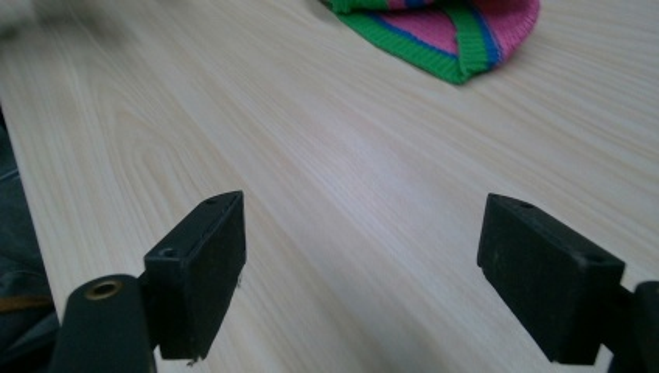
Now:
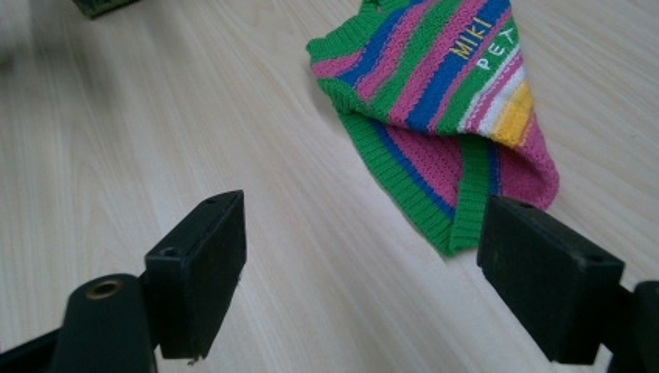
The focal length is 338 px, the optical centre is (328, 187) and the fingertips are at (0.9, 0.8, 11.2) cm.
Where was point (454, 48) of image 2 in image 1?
out of view
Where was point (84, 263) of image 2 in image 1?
[117, 160]
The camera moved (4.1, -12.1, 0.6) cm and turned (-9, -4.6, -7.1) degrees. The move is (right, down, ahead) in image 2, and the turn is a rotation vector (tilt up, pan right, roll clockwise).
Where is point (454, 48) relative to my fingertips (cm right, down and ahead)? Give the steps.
Same point in image 1: out of view, so can't triangulate
Depth ~ 24.0 cm
Right of the camera = (x - centre x) * depth / focal length = (454 - 328) * 24.0 / 338 = 8.9 cm
Down from the camera = (y - centre y) * depth / focal length = (48 - 187) * 24.0 / 338 = -9.9 cm
Offset = (right, down, depth) - fingertips = (8.9, -9.9, 24.0) - (0.9, 0.8, 11.2) = (8.0, -10.7, 12.8) cm
If I closed now, would that point be between the fingertips? no
